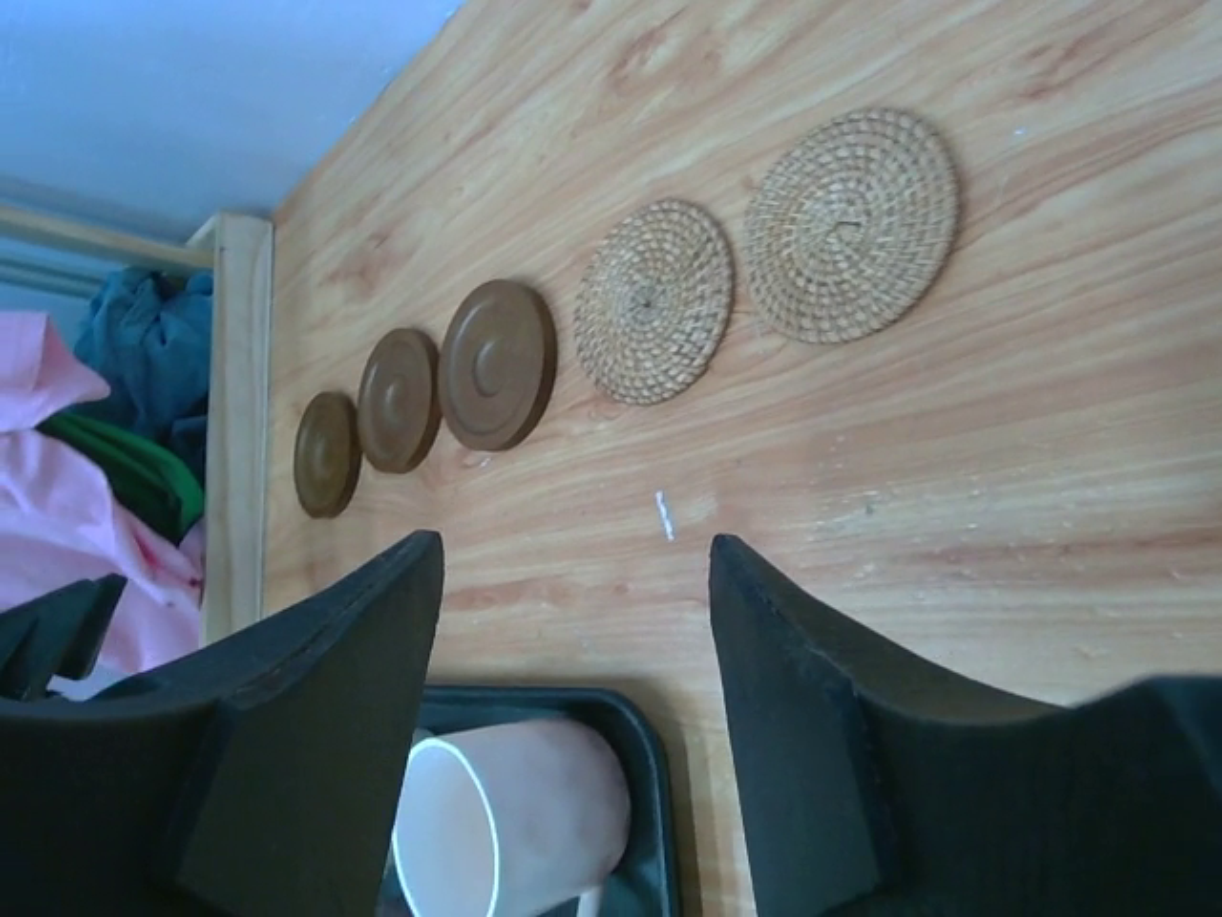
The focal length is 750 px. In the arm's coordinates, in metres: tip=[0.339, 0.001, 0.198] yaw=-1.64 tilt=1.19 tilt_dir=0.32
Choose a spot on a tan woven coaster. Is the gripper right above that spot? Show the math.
Tan woven coaster: pixel (854, 214)
Spot straight below the gripper: (926, 564)
Offset right in the image ≈ -0.015 m
Offset up in the image ≈ 0.143 m
Image right, in the arm's axes = (cos(yaw), sin(yaw)) = (cos(-1.64), sin(-1.64)) = (-0.069, -0.998)
Image up, in the arm's axes = (-sin(yaw), cos(yaw)) = (0.998, -0.069)
Move = offset right · image right + offset up · image up = -0.015 · (-0.069, -0.998) + 0.143 · (0.998, -0.069) = (0.144, 0.005) m
Goal = tip + move = (0.339, 0.001) + (0.144, 0.005) = (0.483, 0.006) m
Distance to move = √(0.144² + 0.005²) = 0.144 m
Lined up (within 0.02 m)? 0.144 ≥ 0.02, so no
